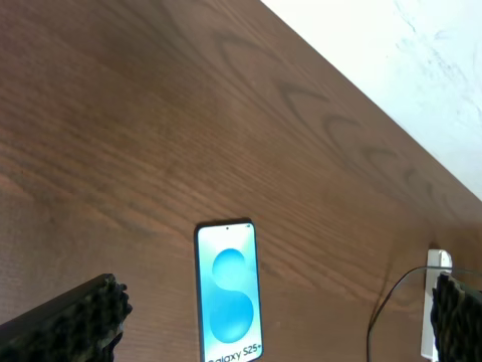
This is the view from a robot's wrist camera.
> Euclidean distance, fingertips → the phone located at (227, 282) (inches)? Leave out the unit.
11.1
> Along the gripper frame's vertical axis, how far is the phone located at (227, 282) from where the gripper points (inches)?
down by 7.3
